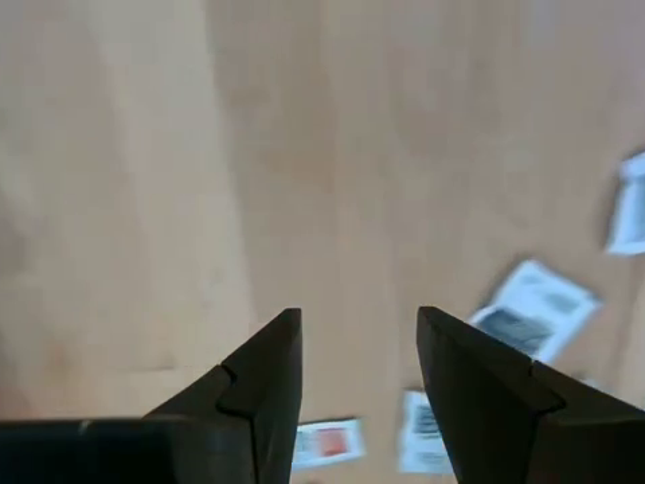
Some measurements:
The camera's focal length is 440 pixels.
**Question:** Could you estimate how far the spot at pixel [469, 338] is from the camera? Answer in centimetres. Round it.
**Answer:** 8 centimetres

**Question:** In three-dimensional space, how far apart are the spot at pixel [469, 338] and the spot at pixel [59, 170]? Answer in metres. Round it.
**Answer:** 0.19 metres

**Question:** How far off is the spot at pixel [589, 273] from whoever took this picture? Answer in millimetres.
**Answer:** 210 millimetres

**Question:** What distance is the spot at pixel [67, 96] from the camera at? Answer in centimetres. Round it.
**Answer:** 18 centimetres

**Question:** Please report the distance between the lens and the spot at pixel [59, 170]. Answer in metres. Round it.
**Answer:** 0.20 metres

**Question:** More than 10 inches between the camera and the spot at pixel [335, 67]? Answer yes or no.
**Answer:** no

